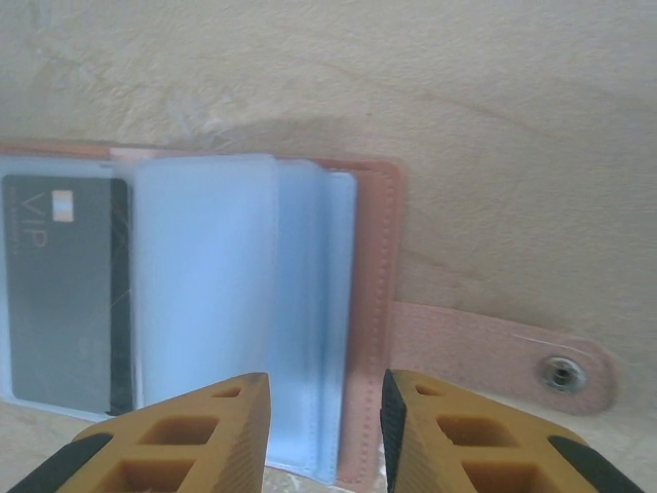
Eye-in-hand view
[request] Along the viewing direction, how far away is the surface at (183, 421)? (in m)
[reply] About 0.072m.
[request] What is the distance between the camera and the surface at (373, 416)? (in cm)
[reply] Around 12.8cm.
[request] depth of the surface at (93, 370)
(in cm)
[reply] Around 14.7cm.
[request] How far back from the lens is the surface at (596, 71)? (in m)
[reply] 0.102m or so.
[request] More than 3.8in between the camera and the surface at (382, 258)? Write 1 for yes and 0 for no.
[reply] 1
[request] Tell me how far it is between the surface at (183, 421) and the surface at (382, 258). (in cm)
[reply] My estimate is 7.0cm.
